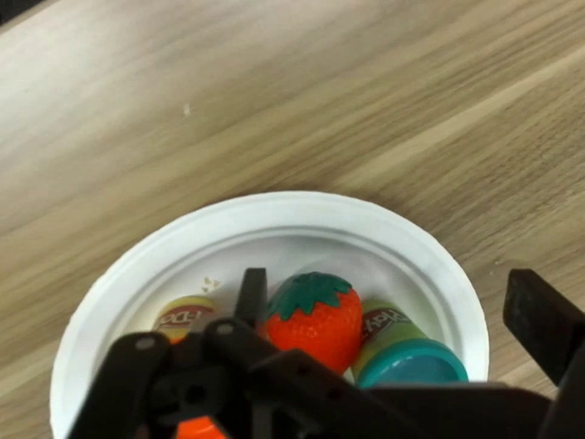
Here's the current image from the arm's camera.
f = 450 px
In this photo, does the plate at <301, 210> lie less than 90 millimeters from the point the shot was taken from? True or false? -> False.
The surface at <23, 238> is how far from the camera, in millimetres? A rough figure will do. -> 199
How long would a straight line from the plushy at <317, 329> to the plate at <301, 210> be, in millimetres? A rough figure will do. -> 51
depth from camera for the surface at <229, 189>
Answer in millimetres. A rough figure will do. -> 206
